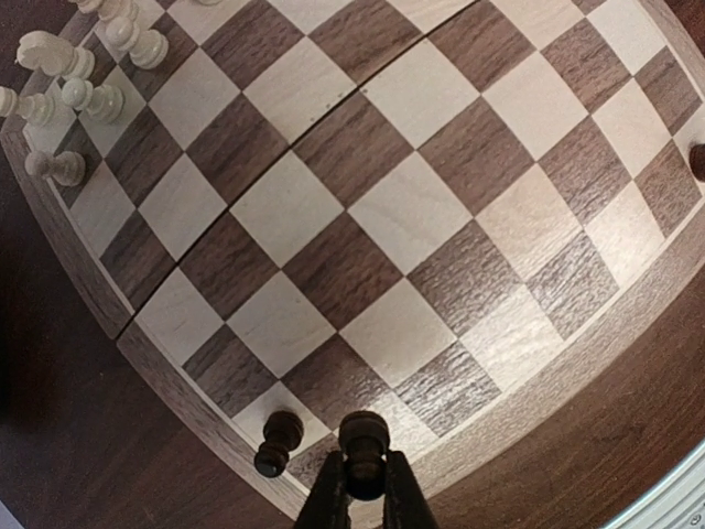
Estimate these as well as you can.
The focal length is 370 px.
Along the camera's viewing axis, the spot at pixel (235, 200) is 4.9 inches out.
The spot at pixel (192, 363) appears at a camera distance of 5.4 inches.
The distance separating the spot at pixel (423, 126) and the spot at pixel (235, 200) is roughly 2.7 inches.
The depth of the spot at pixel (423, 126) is 4.5 inches.
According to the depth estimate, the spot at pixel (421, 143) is 4.6 inches from the camera.
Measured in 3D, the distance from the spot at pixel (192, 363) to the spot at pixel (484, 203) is 5.0 inches.
